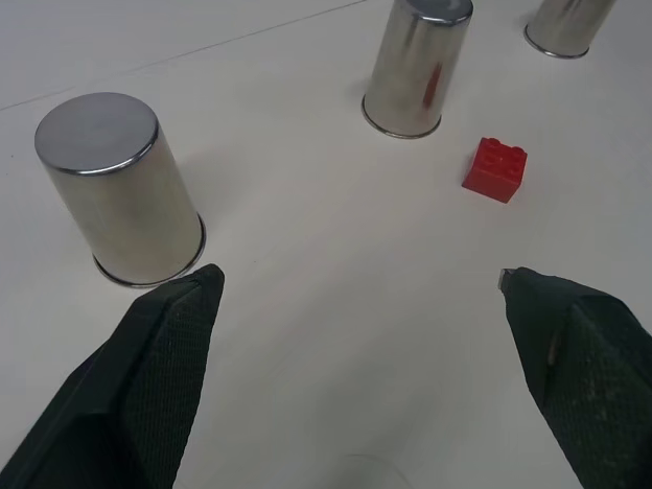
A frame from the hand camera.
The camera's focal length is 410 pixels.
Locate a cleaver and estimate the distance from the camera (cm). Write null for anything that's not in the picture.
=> null
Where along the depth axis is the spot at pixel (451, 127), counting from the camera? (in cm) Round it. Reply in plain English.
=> Estimated at 30 cm.
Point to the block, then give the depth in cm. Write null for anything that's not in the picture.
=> (494, 167), 26 cm
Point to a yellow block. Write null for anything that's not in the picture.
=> null
